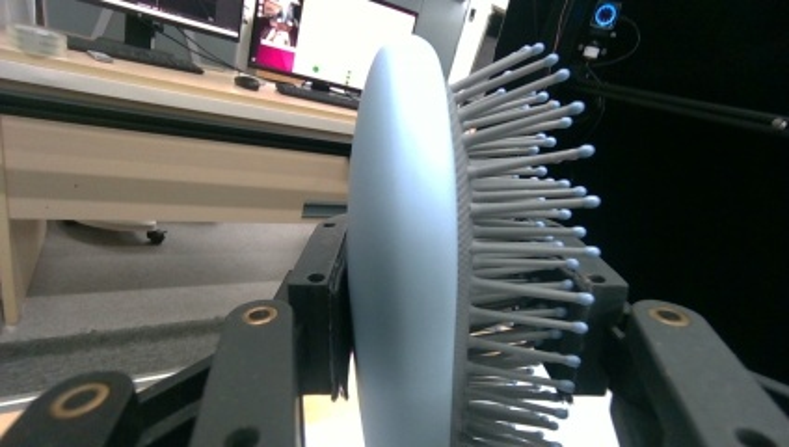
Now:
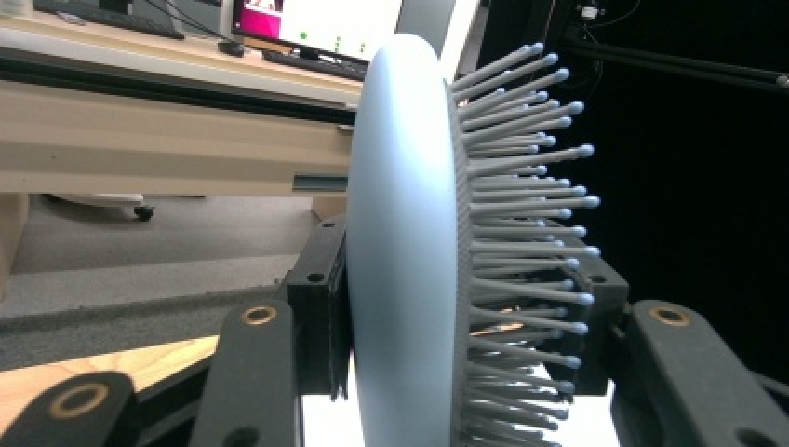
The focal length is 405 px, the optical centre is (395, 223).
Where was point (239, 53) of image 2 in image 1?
[254, 86]
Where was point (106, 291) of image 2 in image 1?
[118, 315]
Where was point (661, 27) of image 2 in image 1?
[660, 67]
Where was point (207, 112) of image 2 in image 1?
[222, 143]
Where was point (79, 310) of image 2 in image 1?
[90, 333]
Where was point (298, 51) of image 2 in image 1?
[310, 83]
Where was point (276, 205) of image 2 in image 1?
[284, 230]
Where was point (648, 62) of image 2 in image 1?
[648, 101]
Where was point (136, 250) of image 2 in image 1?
[148, 274]
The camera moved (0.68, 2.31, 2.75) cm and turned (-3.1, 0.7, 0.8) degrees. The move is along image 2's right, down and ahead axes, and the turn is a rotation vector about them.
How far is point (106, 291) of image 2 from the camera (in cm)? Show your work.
Same point in image 1: (118, 315)
Lens distortion: small
With the camera's turn undone = (118, 315) rotated by (3.1, -0.7, -0.8) degrees = (115, 297)
Shift in x = 115 − 106 = 9 px, too small to triangulate
Estimated depth ≈ 122.8 cm
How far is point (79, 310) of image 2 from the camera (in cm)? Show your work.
Same point in image 1: (90, 333)
Lens distortion: small
With the camera's turn undone = (90, 333) rotated by (3.1, -0.7, -0.8) degrees = (88, 315)
Shift in x = 88 − 79 = 9 px, too small to triangulate
Estimated depth ≈ 114.0 cm
